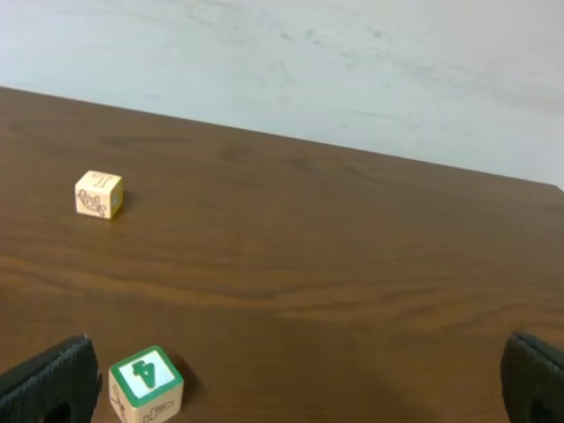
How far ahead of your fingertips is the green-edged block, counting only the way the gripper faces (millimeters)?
94 millimetres
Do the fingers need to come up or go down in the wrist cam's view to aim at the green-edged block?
Down
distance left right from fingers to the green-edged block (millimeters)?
79 millimetres left
